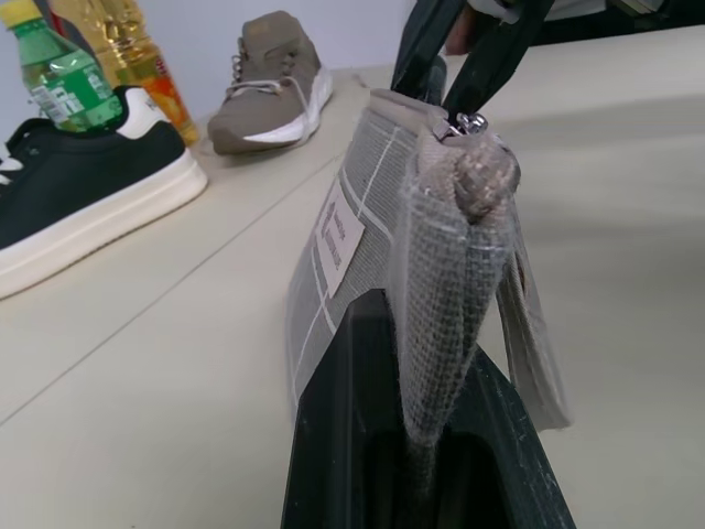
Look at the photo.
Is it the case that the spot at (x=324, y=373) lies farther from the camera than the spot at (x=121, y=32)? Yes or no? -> No
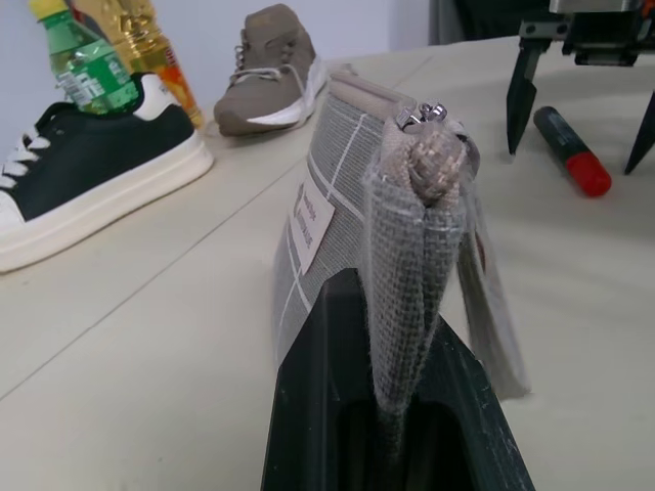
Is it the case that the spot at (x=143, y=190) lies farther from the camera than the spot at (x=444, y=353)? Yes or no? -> Yes
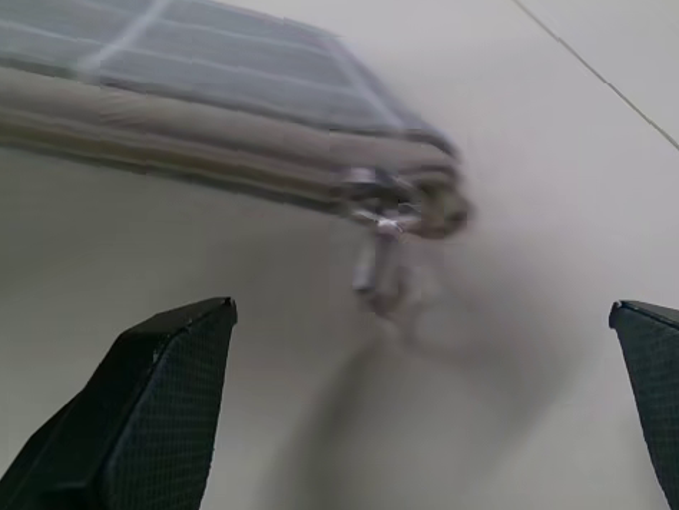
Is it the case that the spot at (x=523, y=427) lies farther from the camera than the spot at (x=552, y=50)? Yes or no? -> No
